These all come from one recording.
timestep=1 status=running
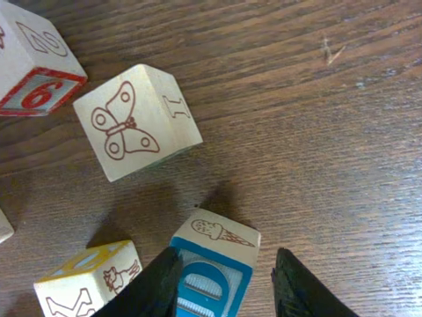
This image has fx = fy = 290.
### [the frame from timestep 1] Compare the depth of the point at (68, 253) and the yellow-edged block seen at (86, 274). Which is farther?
The point at (68, 253)

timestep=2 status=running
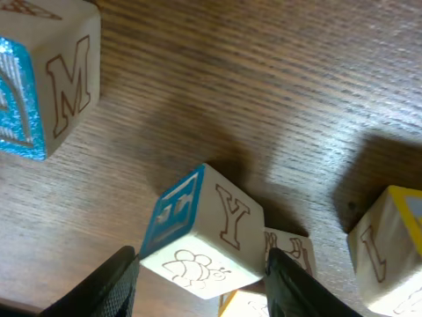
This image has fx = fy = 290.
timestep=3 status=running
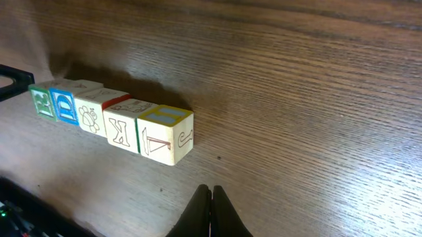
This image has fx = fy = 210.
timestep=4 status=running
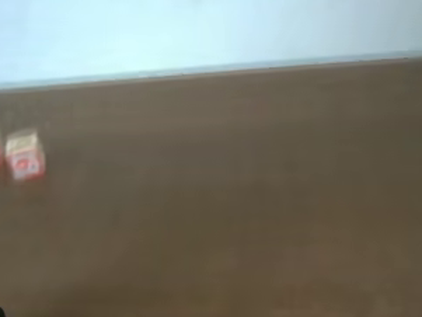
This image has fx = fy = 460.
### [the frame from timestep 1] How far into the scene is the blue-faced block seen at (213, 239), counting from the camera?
10.3 centimetres

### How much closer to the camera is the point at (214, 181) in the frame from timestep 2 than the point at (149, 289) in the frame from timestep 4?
22.3 centimetres

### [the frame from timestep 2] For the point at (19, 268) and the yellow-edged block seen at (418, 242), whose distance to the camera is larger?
The point at (19, 268)

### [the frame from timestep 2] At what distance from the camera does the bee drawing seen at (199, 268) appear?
8.8 centimetres

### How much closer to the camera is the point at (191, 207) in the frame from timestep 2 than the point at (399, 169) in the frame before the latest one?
2.9 centimetres

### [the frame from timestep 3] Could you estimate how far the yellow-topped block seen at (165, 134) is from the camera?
13.8 centimetres

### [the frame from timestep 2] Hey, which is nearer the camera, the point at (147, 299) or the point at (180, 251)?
The point at (180, 251)

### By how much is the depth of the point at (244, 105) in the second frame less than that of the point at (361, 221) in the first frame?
2.8 centimetres

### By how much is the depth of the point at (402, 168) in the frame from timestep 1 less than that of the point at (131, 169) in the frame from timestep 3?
11.2 centimetres

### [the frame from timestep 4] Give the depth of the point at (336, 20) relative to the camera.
57.3 centimetres

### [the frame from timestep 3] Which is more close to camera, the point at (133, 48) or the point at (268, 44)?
The point at (268, 44)

